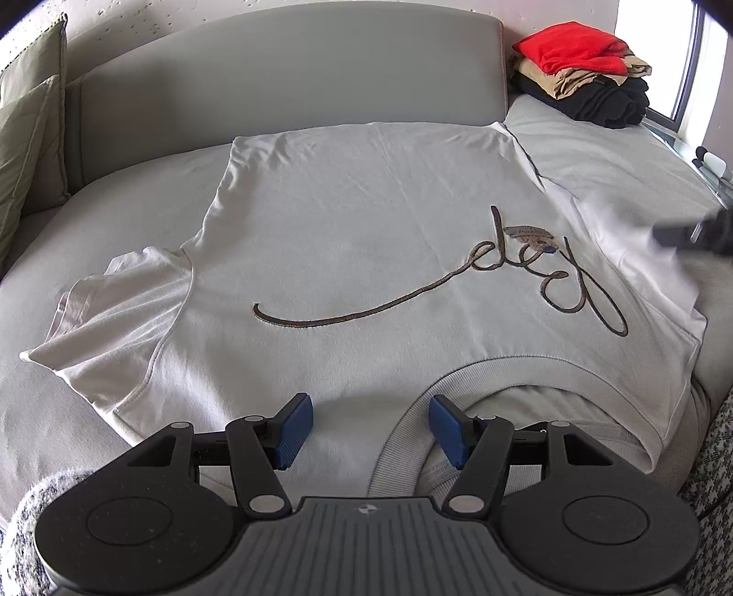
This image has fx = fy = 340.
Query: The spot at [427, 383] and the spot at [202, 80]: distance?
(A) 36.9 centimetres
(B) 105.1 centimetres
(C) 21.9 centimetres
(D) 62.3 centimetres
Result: (D) 62.3 centimetres
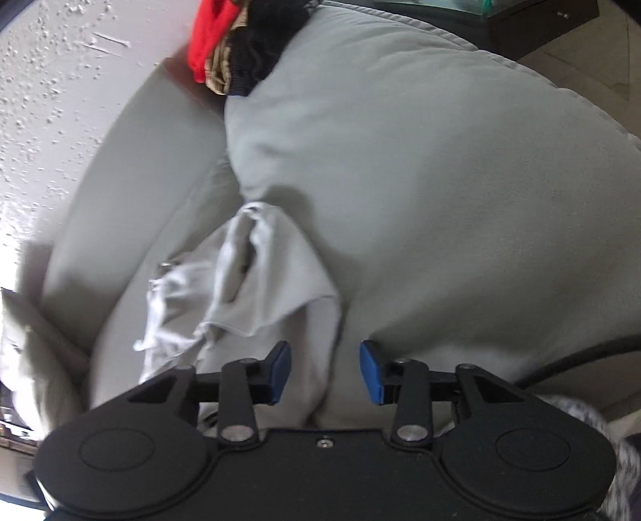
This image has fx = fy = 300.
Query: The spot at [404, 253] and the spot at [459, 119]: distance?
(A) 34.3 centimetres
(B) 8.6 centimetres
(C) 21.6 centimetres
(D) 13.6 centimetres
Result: (B) 8.6 centimetres
